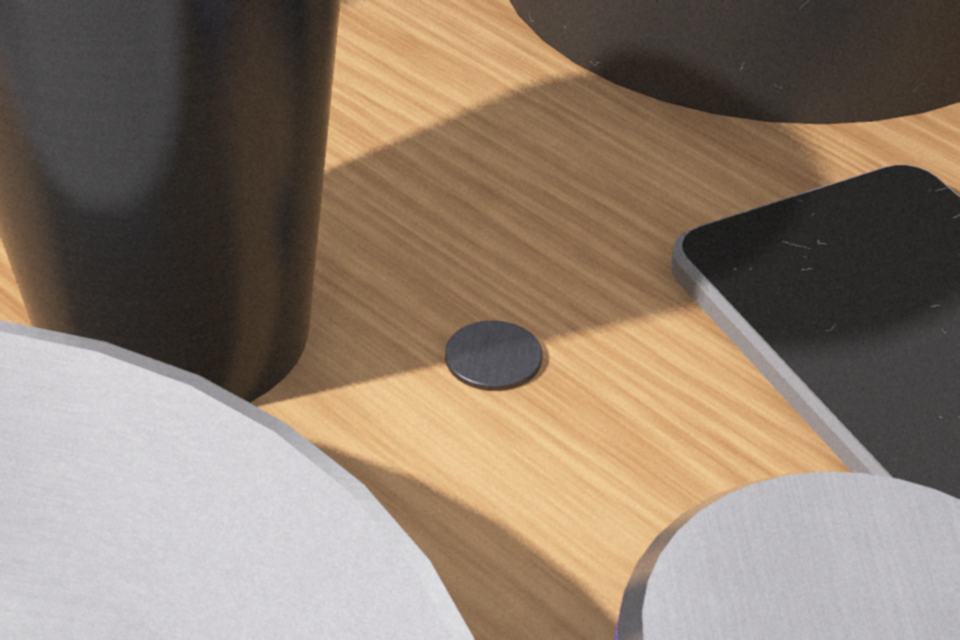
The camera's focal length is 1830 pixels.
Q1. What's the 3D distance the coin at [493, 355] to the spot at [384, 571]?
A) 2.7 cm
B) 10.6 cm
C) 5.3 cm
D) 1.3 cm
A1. B) 10.6 cm

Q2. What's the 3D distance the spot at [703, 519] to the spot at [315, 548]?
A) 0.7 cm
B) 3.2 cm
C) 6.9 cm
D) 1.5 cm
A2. C) 6.9 cm

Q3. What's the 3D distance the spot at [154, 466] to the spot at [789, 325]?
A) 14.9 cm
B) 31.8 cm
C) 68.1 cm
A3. A) 14.9 cm

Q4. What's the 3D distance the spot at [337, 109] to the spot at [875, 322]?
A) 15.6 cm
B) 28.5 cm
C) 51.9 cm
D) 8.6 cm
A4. A) 15.6 cm

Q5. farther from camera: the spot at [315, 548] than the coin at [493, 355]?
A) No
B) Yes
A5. A) No

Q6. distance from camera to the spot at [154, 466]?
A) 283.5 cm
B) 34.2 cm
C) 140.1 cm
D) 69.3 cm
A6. B) 34.2 cm

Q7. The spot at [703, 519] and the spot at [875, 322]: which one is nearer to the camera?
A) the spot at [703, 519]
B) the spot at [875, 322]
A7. A) the spot at [703, 519]

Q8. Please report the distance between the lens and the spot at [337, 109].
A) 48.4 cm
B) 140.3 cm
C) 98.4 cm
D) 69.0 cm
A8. A) 48.4 cm

